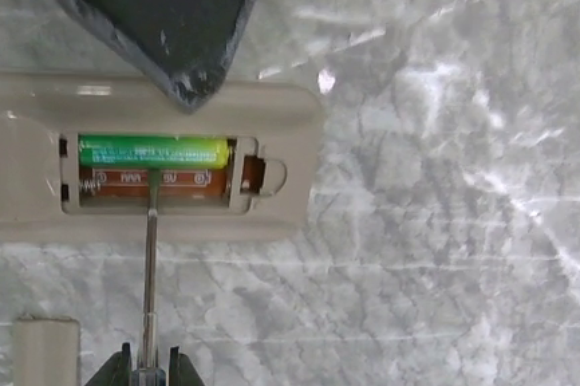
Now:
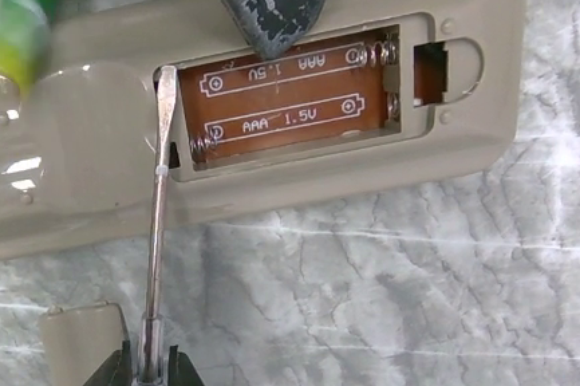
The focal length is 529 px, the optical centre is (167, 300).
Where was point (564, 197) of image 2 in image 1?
[361, 231]
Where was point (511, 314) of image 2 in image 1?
[330, 311]
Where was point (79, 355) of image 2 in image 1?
[9, 357]
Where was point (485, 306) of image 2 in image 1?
[312, 306]
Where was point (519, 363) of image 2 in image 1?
[338, 344]
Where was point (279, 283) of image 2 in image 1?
[162, 297]
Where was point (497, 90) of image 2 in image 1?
[300, 175]
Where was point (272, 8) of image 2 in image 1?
moved
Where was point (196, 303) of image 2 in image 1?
[99, 314]
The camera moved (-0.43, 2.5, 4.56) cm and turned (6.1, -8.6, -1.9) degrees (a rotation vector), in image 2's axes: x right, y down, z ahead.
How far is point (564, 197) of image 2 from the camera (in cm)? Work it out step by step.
In image 1: (361, 231)
Lens distortion: small
Corrected for the turn = (361, 231) rotated by (-6.1, 8.6, 1.9) degrees = (457, 293)
Shift in x = 457 - 564 = -107 px
Pixels from centre = 457 - 167 = 290 px
Depth = (focal length × move right - pixels from centre × move ahead) / shift = (529 × (-0.43) - 290 × 4.56) / (-107) = (-227.47 - 1322.4) / (-107) = -1549.87 / (-107) = 14.5 cm
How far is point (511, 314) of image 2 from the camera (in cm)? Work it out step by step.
In image 1: (330, 311)
Lens distortion: small
Corrected for the turn = (330, 311) rotated by (-6.1, 8.6, 1.9) degrees = (422, 377)
Shift in x = 422 - 511 = -89 px
Pixels from centre = 422 - 167 = 255 px
Depth = (focal length × move right - pixels from centre × move ahead) / shift = (529 × (-0.43) - 255 × 4.56) / (-89) = (-227.47 - 1162.8) / (-89) = -1390.27 / (-89) = 15.6 cm
